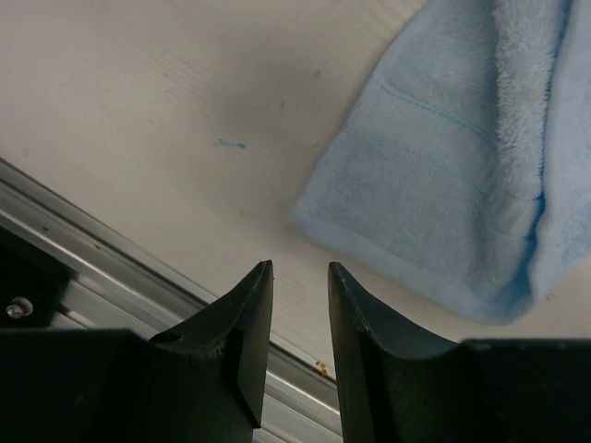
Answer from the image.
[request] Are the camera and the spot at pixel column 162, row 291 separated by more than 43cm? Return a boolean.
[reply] false
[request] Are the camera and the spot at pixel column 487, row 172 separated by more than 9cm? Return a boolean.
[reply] true
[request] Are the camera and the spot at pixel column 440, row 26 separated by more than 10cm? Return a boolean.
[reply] true
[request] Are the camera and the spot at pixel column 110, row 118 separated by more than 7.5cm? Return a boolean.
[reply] true
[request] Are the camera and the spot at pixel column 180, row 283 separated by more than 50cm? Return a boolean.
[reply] false
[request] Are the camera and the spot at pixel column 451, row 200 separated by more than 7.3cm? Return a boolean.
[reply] true
